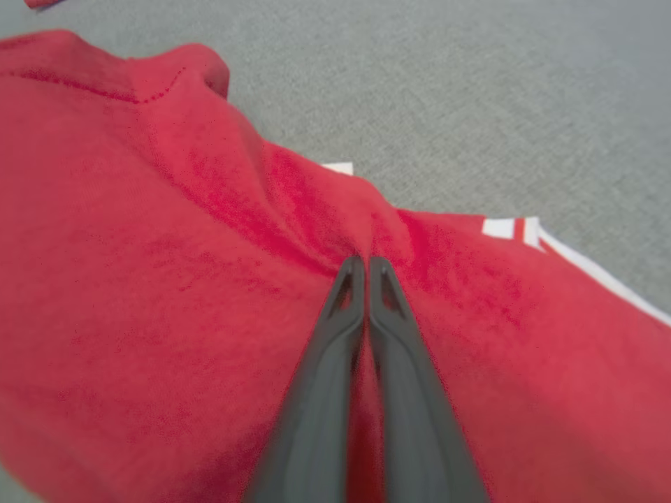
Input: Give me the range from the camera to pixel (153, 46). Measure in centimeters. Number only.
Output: 19.6
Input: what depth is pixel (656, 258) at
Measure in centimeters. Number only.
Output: 10.9
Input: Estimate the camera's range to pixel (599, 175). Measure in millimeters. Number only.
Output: 127
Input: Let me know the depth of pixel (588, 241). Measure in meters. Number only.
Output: 0.114
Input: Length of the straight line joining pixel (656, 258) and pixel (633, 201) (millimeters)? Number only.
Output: 25
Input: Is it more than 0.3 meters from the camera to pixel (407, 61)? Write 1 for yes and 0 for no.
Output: 0
